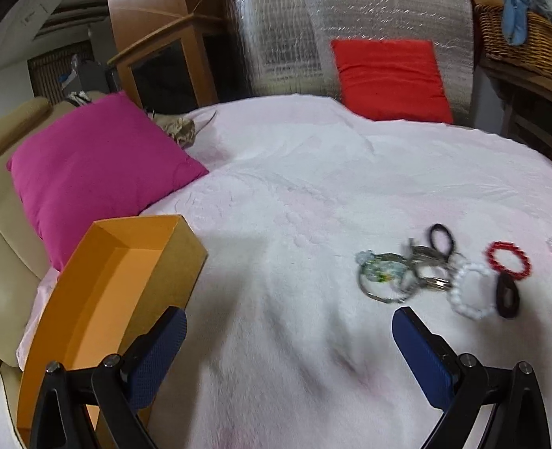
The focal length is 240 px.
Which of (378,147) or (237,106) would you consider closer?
(378,147)

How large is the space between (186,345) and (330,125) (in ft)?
1.637

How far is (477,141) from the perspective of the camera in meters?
0.417

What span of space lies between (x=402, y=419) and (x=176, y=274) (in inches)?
9.16

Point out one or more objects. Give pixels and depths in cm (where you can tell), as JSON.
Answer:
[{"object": "white bead bracelet", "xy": [470, 290]}, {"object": "silver foil panel", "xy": [288, 36], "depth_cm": 75.9}, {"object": "red cushion", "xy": [389, 77], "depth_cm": 65.0}, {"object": "wicker basket", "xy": [532, 45]}, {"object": "open orange box", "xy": [103, 284], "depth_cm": 27.7}, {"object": "black band", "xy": [508, 295]}]

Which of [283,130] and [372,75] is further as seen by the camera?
[372,75]

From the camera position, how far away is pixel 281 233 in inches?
11.34

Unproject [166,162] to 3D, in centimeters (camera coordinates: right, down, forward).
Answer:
(-22.3, -12.8, 44.7)

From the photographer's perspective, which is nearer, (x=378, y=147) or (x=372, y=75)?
(x=378, y=147)

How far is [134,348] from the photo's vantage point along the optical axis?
0.233ft

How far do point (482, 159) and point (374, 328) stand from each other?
437mm

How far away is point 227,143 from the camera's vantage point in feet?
1.864

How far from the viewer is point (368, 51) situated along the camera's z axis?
67.5cm

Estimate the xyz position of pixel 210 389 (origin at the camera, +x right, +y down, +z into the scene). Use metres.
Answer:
(-0.056, 0.134, 0.160)

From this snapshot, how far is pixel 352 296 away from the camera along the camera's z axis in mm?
206

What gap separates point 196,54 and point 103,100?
0.414m

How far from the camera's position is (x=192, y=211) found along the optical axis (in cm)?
37.3

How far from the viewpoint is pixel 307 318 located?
0.197 meters
